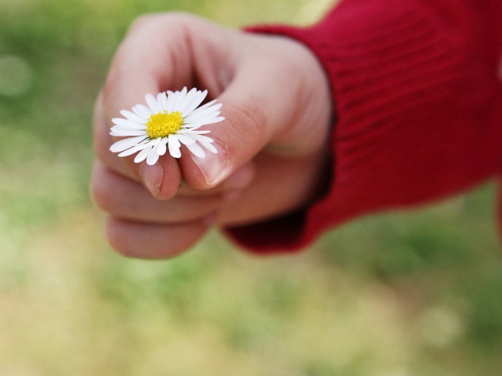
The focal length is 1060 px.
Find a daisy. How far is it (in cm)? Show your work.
Pixel: (166, 126)
Endpoints: (111, 145), (220, 111)
Size in pixels = sqrt((220 - 111)^2 + (145 - 111)^2) = 114 px
Real size ≈ 2.4 cm
Depth = focal length * real size / size in pixels = 1060 * 2.4 / 114 = 22.3 cm
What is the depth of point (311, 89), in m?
0.269
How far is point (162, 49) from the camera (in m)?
0.258
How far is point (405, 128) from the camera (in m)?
0.295
